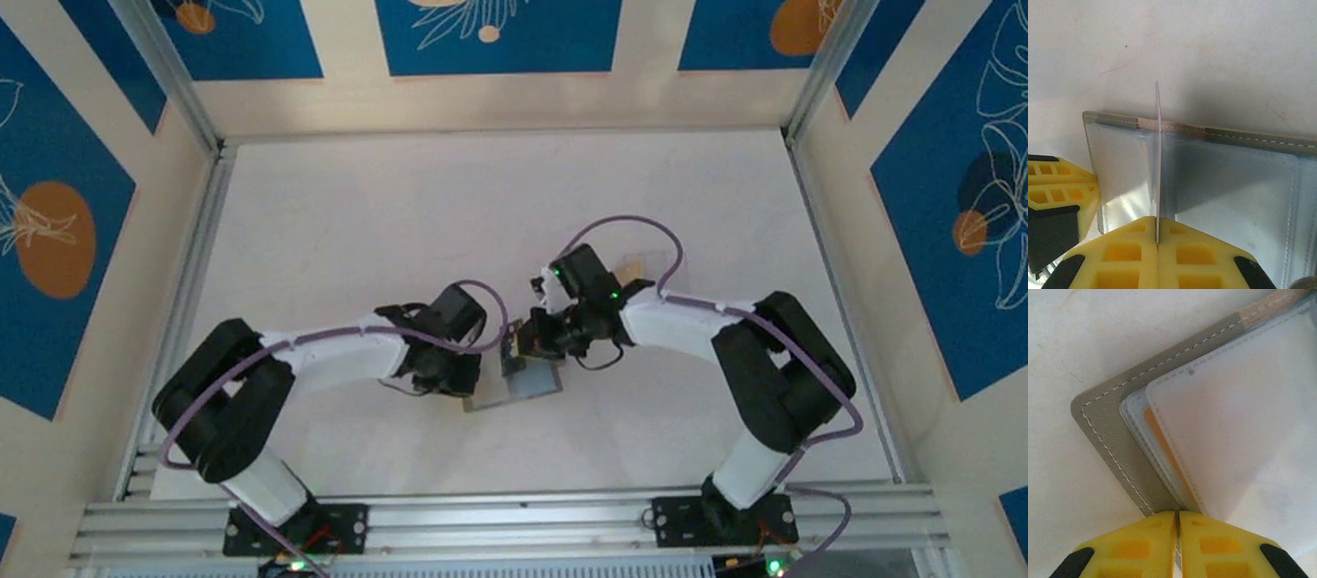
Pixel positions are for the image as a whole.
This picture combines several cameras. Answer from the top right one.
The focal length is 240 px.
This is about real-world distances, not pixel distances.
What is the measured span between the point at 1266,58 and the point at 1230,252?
0.07 m

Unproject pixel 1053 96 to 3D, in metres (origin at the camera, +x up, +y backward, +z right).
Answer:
(0.043, -0.203, -0.106)

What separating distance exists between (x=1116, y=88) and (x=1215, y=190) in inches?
3.45

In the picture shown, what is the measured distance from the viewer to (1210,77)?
0.357 ft

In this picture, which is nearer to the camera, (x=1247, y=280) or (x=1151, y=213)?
(x=1247, y=280)

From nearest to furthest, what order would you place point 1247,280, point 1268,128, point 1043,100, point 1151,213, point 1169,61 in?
1. point 1247,280
2. point 1268,128
3. point 1169,61
4. point 1151,213
5. point 1043,100

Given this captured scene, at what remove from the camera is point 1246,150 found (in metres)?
0.10

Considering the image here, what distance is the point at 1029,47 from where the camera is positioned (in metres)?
0.21

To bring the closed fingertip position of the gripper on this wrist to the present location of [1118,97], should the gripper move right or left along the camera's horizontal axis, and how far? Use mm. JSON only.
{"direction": "left", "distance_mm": 29}

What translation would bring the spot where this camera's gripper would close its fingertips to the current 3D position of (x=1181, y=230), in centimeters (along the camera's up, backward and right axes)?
(0.5, 1.4, 0.8)

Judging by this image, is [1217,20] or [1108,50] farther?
[1108,50]

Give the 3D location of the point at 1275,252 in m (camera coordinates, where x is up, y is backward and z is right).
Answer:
(-0.046, -0.102, 0.043)

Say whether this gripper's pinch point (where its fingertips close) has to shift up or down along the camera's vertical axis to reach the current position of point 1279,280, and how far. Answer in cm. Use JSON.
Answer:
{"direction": "down", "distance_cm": 2.4}

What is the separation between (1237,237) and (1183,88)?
0.07m

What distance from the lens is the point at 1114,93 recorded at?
0.498 feet

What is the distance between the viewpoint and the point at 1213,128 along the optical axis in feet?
0.37

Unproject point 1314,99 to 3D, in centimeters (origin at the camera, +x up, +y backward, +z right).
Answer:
(1.6, -8.7, 5.0)

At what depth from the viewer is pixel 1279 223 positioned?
98mm

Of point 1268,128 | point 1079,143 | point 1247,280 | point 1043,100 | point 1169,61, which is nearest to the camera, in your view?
point 1247,280

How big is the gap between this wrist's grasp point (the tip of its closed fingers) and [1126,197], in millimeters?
63

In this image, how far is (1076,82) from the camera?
0.17m

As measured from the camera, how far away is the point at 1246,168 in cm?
10.3

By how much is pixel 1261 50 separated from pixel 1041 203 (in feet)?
0.47

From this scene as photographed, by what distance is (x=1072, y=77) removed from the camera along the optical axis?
0.18 meters

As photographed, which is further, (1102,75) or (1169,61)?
(1102,75)

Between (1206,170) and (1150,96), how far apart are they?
52 mm
